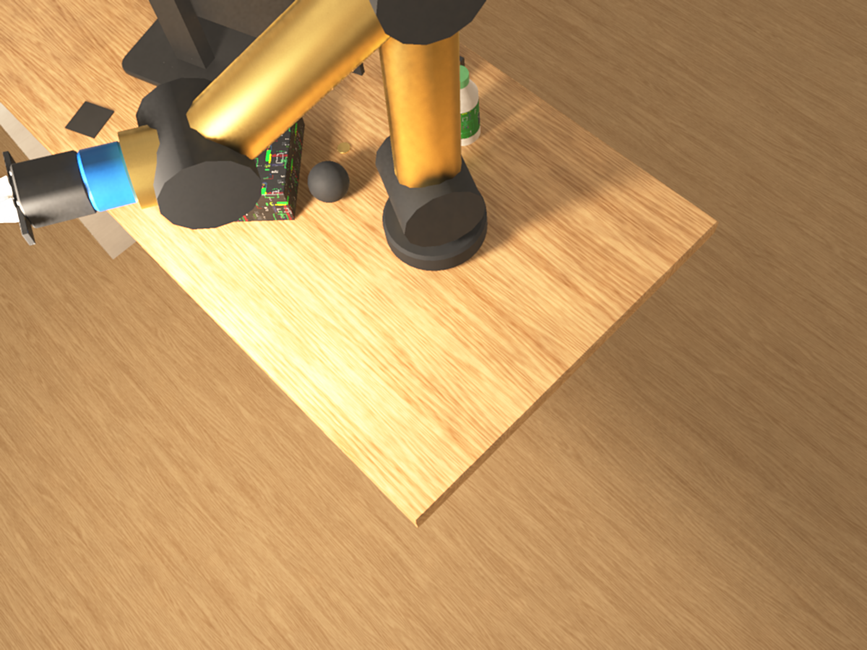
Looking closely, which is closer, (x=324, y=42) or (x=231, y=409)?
(x=324, y=42)

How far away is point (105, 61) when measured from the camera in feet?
4.379

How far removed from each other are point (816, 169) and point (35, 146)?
1.745 m

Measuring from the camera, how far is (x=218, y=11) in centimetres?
119.3

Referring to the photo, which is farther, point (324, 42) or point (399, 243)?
point (399, 243)

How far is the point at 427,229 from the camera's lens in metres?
1.034

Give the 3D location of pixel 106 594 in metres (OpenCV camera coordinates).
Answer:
(-0.664, 0.548, 1.729)

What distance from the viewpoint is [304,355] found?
42.42 inches

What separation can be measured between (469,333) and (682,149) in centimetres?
124.3

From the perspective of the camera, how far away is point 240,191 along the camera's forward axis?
86.4cm

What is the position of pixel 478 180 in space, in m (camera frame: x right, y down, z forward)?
(0.062, -0.198, 1.172)

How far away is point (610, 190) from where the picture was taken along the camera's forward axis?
1147mm

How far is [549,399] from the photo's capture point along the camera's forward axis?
6.006 feet

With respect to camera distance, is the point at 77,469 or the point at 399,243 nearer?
the point at 399,243

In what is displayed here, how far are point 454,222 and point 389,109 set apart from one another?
7.26 inches

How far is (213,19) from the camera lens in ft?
3.992

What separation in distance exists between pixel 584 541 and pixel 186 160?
3.888 ft
